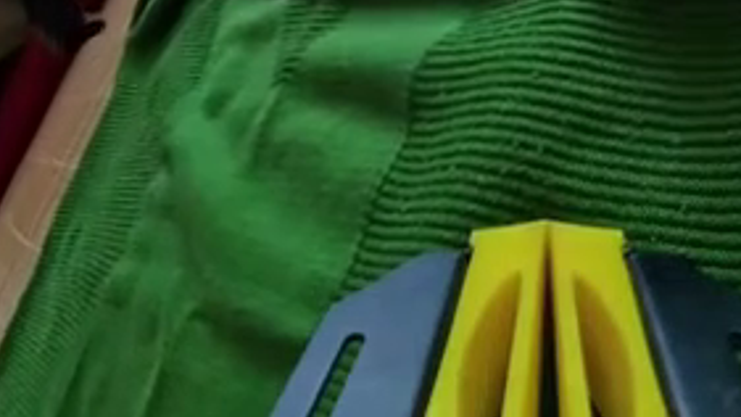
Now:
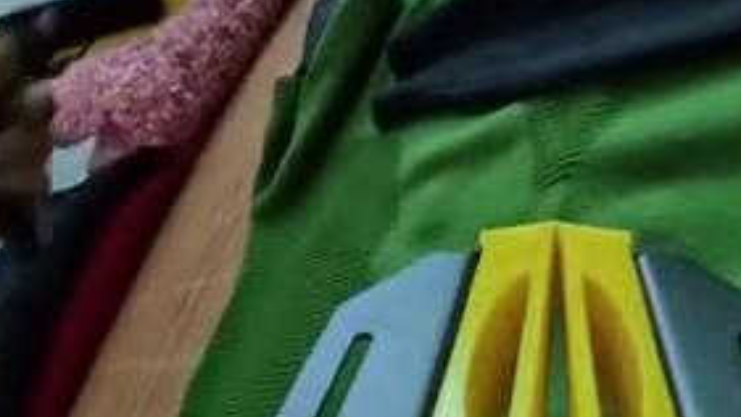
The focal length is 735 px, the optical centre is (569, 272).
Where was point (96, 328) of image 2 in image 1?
[30, 115]
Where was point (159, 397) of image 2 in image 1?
[55, 195]
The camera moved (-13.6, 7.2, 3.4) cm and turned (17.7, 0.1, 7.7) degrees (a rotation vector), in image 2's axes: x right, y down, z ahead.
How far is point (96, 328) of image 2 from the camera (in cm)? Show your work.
Match in image 1: (30, 115)
Lens distortion: too large to triangulate
Depth ≈ 72.0 cm
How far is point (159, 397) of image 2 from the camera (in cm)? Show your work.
Match in image 1: (55, 195)
Lens distortion: too large to triangulate
Depth ≈ 51.2 cm
